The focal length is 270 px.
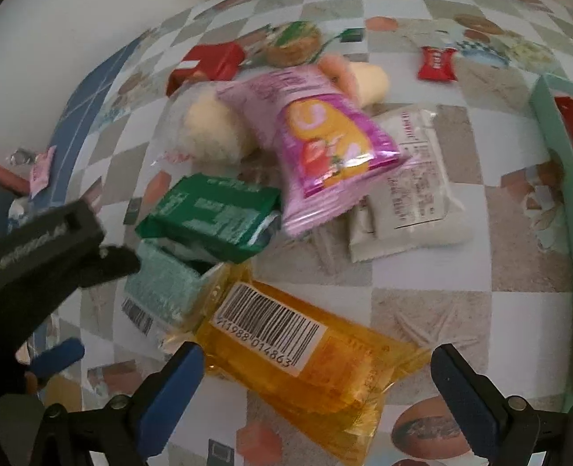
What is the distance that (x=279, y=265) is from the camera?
0.495 ft

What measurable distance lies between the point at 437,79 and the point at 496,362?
7.29 inches

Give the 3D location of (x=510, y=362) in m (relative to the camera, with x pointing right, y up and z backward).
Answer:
(0.116, -0.065, -0.093)

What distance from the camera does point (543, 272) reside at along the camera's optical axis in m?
0.099

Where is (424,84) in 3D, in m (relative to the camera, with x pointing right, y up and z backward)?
(0.093, 0.109, -0.154)

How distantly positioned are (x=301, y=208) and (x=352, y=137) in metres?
0.035

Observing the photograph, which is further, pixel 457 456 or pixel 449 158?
pixel 449 158

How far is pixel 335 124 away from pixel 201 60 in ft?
0.596

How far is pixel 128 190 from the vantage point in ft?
0.721

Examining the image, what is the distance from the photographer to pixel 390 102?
0.518 feet

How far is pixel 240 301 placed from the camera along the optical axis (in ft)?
0.377

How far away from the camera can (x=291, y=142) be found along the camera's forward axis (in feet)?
0.334

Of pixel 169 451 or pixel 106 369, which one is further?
pixel 106 369

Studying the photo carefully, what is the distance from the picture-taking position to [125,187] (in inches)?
8.78

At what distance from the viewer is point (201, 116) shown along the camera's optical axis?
15.4 centimetres

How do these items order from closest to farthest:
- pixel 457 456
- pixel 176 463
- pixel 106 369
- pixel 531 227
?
pixel 457 456, pixel 531 227, pixel 176 463, pixel 106 369

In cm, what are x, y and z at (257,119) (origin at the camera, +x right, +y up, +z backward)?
(-1.5, 5.5, -12.4)

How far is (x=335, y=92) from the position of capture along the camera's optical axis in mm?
112

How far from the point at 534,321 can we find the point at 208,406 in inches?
7.85

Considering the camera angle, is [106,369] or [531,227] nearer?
[531,227]

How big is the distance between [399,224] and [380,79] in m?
0.092

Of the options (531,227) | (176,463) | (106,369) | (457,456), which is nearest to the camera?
(457,456)

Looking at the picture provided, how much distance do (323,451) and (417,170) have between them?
6.17 inches
